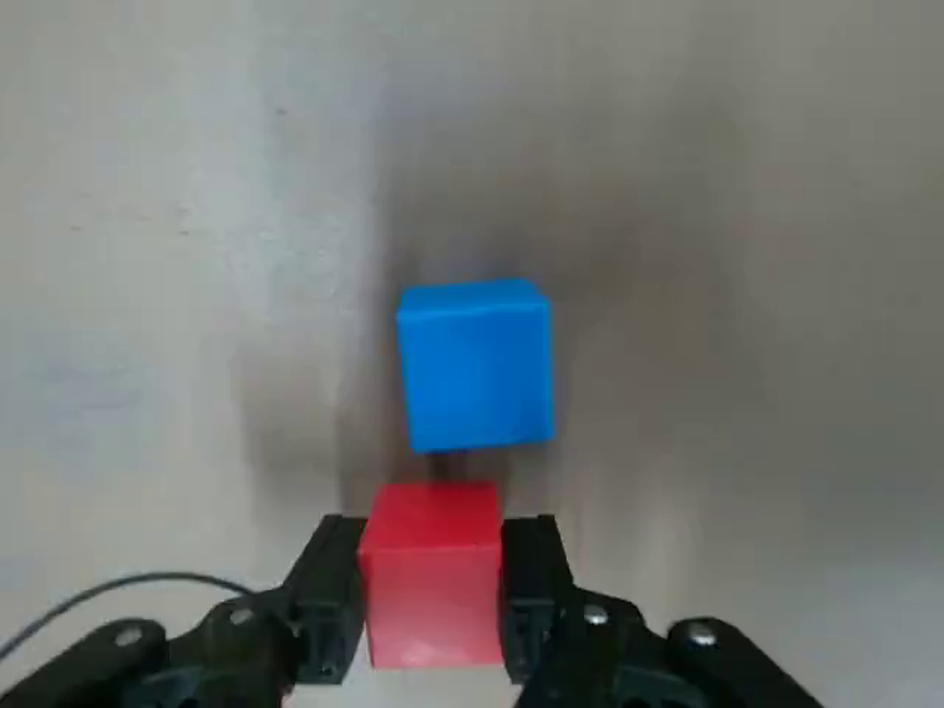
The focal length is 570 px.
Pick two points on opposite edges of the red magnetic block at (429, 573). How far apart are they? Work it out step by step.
Real size ~ 4.6 cm
Opposite edges: (429, 483), (429, 665)
Apparent size = 665 - 483 = 182 px
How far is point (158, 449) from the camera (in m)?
0.166
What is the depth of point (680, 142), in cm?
15.3
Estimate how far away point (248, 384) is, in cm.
16.2
